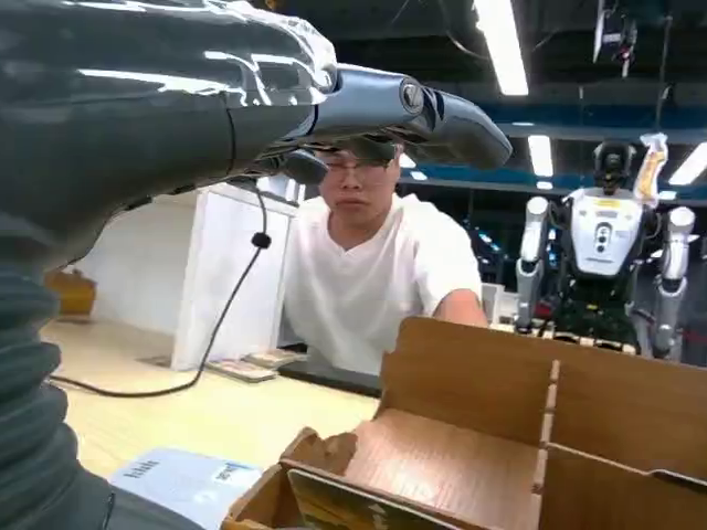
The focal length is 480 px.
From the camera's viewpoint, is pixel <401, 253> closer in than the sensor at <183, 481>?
no

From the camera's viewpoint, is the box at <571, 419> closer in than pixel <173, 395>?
yes

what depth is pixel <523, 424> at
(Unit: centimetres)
26.8 centimetres

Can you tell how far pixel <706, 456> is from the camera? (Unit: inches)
9.2 inches

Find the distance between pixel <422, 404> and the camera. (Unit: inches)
11.5 inches

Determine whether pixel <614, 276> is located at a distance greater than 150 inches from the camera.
no

